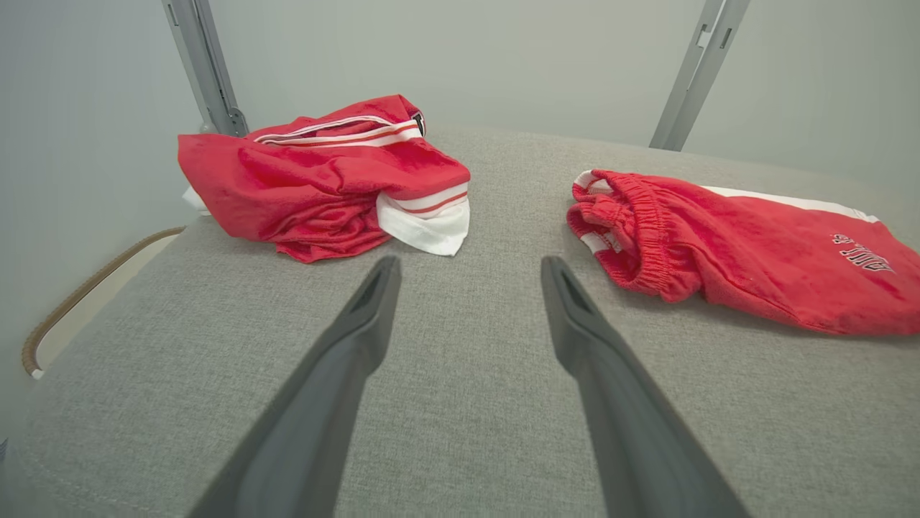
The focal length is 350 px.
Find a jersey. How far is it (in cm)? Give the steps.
Pixel: (323, 180)
Endpoints: (190, 186), (470, 173)
Size in the image = √((470 - 190)² + (186 - 173)²) = 280 px
Actual size ≈ 20.3 cm
Depth = focal length × actual size / size in the image = 350 × 20.3 / 280 = 25.4 cm
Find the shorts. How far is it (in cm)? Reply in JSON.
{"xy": [719, 252], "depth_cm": 23.0}
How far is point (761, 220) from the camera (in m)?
0.261
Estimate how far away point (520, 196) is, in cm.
33.5
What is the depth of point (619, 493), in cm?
5.7
